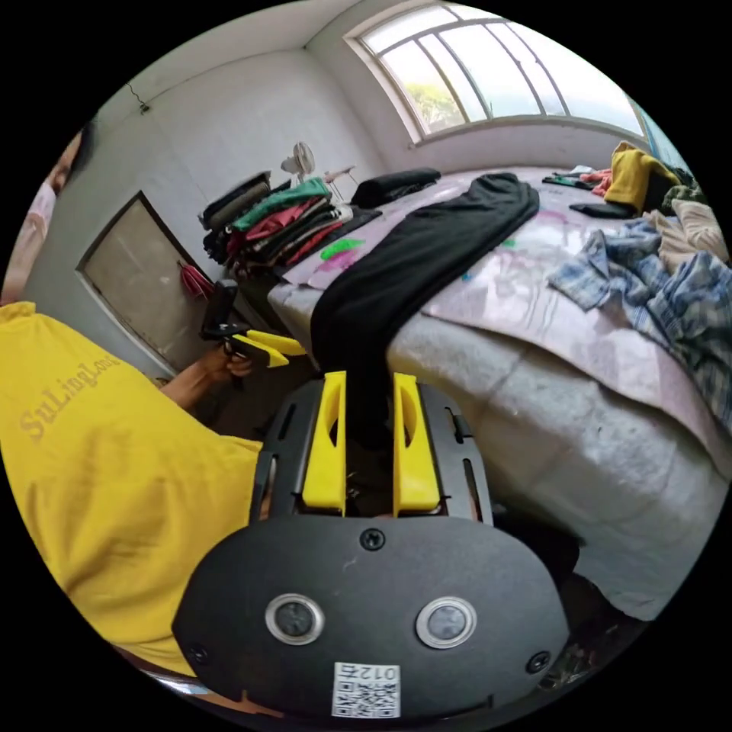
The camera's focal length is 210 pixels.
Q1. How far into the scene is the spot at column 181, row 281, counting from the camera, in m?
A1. ~1.572 m

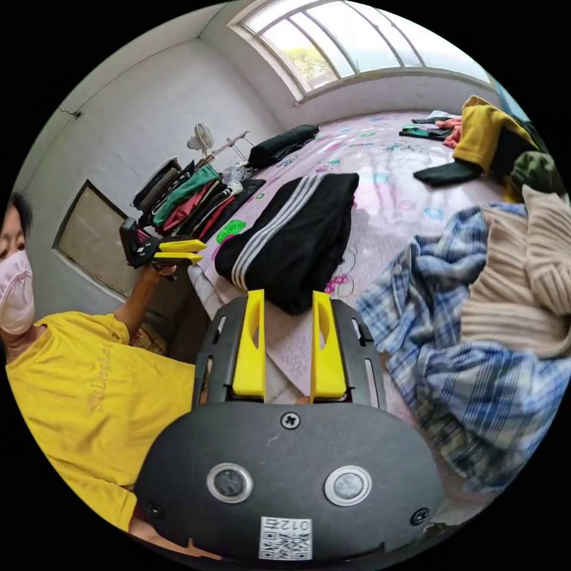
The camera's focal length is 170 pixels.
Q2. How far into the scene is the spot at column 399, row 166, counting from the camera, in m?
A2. ~0.418 m

